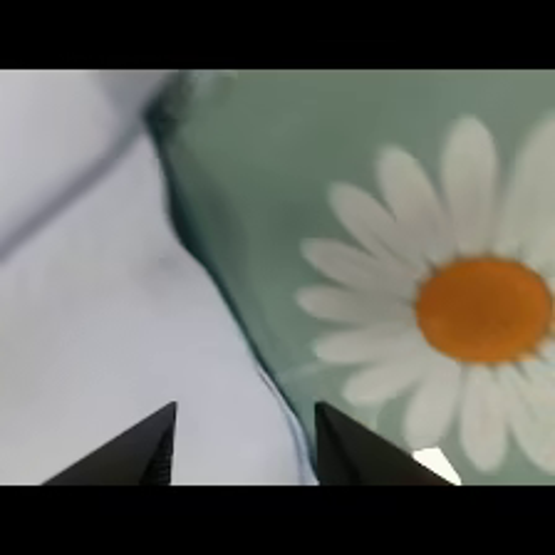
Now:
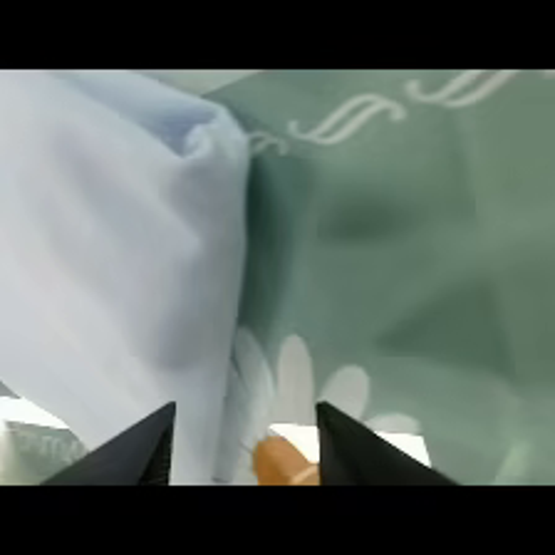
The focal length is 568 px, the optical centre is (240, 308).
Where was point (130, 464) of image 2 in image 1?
on the gripper
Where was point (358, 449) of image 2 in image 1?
on the gripper
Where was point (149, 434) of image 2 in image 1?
on the gripper
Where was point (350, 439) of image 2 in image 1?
on the gripper
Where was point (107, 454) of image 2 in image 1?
on the gripper
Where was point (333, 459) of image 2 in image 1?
on the gripper
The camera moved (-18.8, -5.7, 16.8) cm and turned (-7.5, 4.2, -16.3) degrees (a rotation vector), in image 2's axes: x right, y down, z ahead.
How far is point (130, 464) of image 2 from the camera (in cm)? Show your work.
In image 1: it moves with the camera, so can't triangulate
Depth by eye ~ 14.1 cm
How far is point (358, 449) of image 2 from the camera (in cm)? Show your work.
In image 1: it moves with the camera, so can't triangulate
Depth by eye ~ 15.3 cm
